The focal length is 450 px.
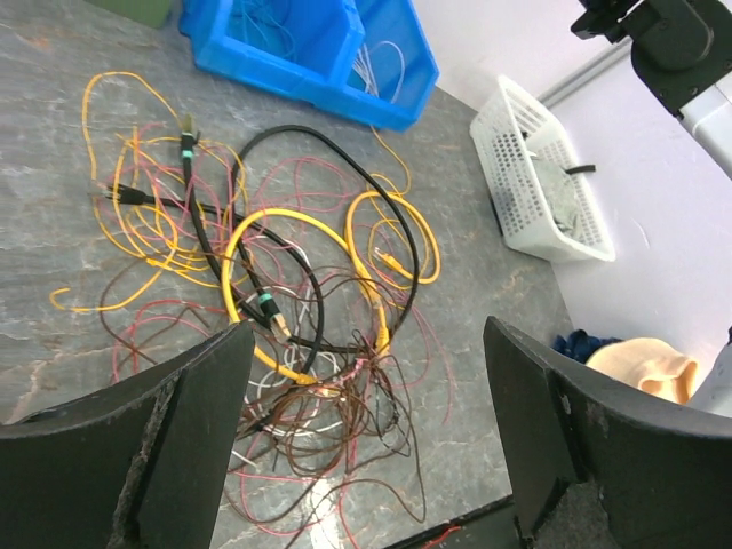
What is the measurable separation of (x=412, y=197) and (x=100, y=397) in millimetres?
584

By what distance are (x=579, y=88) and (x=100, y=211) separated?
3.118 feet

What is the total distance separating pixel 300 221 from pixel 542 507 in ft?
1.344

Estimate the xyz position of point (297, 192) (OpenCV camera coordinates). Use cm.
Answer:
(-8.2, -9.1, 49.1)

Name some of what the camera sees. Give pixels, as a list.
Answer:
- knotted cables [299,287]

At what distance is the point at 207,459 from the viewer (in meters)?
0.109

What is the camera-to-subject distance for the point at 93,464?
65 millimetres

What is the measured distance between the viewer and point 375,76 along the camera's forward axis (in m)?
0.664

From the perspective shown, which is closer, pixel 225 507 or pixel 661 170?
pixel 225 507

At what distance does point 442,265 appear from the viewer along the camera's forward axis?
62.5cm

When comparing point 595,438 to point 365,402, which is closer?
point 595,438

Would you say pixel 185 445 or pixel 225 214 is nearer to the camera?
pixel 185 445

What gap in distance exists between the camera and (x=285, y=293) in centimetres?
42.4

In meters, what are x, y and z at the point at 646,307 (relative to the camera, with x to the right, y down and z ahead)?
(0.496, 0.056, 0.804)

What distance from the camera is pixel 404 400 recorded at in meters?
0.477

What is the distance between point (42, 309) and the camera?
0.290 meters

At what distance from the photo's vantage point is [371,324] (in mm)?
486

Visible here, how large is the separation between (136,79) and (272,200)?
163 mm
